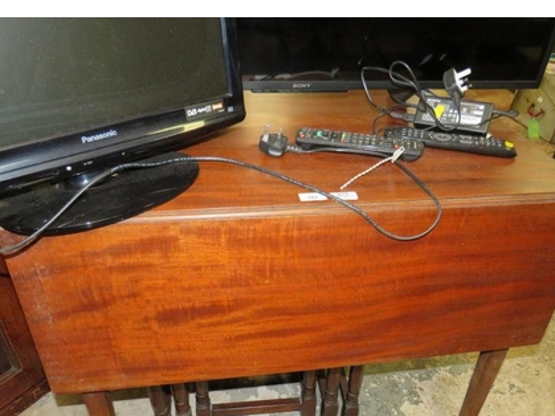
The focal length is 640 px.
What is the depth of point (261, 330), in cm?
96.3
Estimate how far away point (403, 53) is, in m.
1.154
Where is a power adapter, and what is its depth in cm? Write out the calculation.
Location: (454, 115)
Edges: (416, 113), (490, 117)
Apparent size = sqrt((490 - 416)^2 + (117 - 113)^2) = 74 px
Physical size: about 12.5 cm
Depth = focal length * physical size / apparent size = 640 * 12.5 / 74 = 108.1 cm
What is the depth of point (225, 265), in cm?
89.2
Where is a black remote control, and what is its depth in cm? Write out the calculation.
Location: (456, 142)
Edges: (384, 131), (515, 151)
Apparent size = sqrt((515 - 384)^2 + (151 - 131)^2) = 133 px
Physical size: about 21.5 cm
Depth = focal length * physical size / apparent size = 640 * 21.5 / 133 = 103.5 cm
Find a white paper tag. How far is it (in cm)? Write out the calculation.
Location: (323, 198)
Edges: (298, 196), (356, 195)
Apparent size = sqrt((356 - 298)^2 + (196 - 195)^2) = 58 px
Physical size: about 8.1 cm
Depth = focal length * physical size / apparent size = 640 * 8.1 / 58 = 89.4 cm
